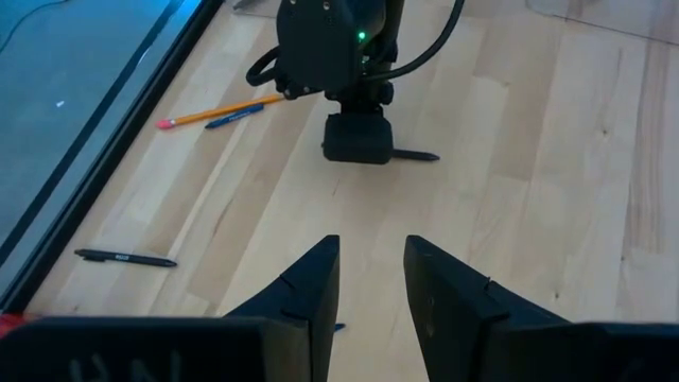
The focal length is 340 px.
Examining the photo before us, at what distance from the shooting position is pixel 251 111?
1.587 feet

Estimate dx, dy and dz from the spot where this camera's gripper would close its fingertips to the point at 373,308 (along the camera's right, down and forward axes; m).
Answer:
(0.023, 0.101, 0.250)

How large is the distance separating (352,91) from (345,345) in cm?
25.6

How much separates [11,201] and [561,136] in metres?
2.27

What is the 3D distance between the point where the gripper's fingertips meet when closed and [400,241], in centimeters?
27.9

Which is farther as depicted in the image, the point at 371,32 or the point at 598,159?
the point at 598,159

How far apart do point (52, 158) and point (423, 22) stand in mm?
2012

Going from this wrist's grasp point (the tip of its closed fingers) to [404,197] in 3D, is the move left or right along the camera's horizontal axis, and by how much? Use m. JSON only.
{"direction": "right", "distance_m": 0.062}

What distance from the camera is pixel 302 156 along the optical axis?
44.4cm

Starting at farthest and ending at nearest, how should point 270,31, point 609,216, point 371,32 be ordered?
point 270,31, point 609,216, point 371,32

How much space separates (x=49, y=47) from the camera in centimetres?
207.8

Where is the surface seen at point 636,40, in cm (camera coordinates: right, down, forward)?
(37.0, -19.3, 43.0)

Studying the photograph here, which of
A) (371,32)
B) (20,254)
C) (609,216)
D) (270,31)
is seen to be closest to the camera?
(371,32)

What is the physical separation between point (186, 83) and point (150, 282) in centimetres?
30.2

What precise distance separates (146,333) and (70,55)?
2.68 metres

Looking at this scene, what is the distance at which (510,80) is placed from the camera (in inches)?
17.19

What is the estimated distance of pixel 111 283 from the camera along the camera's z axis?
42.0cm

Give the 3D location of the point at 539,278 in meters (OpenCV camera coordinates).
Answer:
(0.198, 0.085, 0.343)

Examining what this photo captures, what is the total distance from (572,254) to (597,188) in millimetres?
82

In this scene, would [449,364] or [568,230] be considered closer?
[449,364]

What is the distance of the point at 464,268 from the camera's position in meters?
0.08

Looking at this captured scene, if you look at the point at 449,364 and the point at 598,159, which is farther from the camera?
the point at 598,159

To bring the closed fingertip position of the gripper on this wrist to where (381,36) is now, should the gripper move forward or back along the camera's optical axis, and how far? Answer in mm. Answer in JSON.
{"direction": "forward", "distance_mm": 188}

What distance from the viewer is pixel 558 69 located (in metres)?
0.43

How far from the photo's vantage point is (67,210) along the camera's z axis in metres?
0.45

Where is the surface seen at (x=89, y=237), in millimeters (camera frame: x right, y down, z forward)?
(-335, 57, 450)

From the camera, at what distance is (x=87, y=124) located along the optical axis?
1.77m
